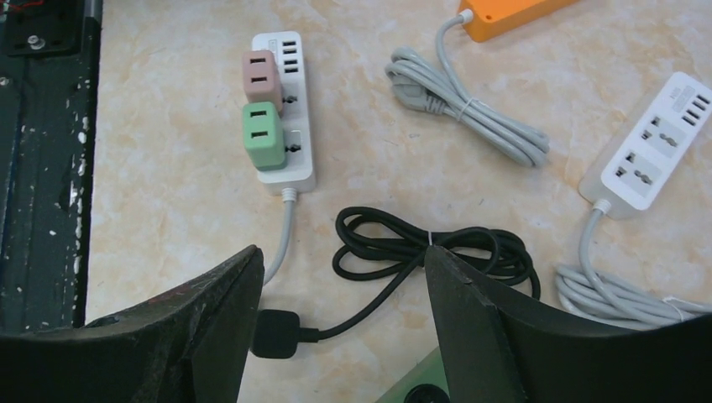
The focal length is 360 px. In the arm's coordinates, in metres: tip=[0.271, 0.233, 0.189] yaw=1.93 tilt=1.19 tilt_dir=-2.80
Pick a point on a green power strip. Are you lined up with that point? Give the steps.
Green power strip: pixel (426, 374)
Spot straight below the gripper: (339, 290)
Offset right in the image ≈ 0.065 m
Offset up in the image ≈ -0.064 m
Image right, in the arm's axes = (cos(yaw), sin(yaw)) = (cos(1.93), sin(1.93)) = (-0.352, 0.936)
Image up, in the arm's axes = (-sin(yaw), cos(yaw)) = (-0.936, -0.352)
Move = offset right × image right + offset up × image up = 0.065 × (-0.352, 0.936) + (-0.064) × (-0.936, -0.352) = (0.037, 0.083) m
Target = tip + move = (0.271, 0.233) + (0.037, 0.083) = (0.308, 0.316) m
Distance to move = √(0.037² + 0.083²) = 0.091 m
Lined up (within 0.02 m)? 0.091 ≥ 0.02, so no
